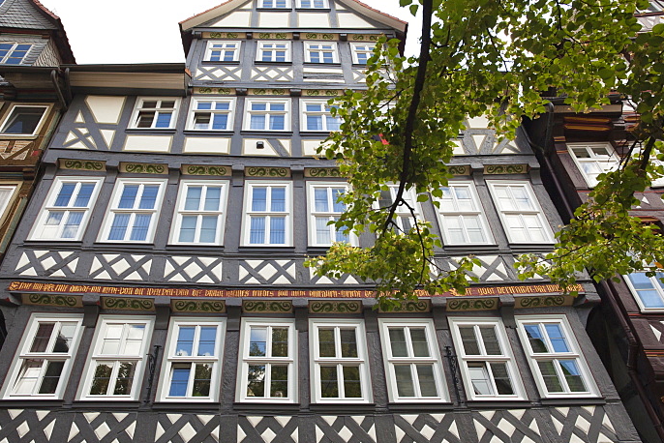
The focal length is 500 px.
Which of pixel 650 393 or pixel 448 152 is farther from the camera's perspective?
pixel 650 393

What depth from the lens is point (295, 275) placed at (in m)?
11.5

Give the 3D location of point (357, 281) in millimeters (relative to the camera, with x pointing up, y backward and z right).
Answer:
(-1343, -11376, 554)

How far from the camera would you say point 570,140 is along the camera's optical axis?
47.0 feet

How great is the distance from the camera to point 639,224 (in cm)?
768

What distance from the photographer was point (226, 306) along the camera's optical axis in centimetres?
1084

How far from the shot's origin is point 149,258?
447 inches

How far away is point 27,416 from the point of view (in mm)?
9101

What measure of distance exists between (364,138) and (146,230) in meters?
7.06

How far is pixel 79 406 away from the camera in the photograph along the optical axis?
933 cm

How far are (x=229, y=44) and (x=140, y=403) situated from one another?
12.0m

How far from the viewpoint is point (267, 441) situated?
30.6 feet

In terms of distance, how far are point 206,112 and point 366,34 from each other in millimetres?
6600

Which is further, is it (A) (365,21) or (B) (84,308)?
(A) (365,21)

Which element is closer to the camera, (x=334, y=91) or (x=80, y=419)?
(x=80, y=419)

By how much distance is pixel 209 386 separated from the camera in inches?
393

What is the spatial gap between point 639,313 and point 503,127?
6.62 meters

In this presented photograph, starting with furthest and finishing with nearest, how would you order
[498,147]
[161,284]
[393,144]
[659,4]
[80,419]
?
[659,4], [498,147], [161,284], [80,419], [393,144]

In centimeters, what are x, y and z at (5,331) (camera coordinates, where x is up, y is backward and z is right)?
(-237, -1058, -706)

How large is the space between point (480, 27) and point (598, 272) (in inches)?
189

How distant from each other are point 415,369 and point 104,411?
6135 mm

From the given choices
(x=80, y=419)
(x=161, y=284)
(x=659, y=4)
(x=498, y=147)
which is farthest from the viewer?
(x=659, y=4)

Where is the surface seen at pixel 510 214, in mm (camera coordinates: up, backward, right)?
(199, -12996, 4488)
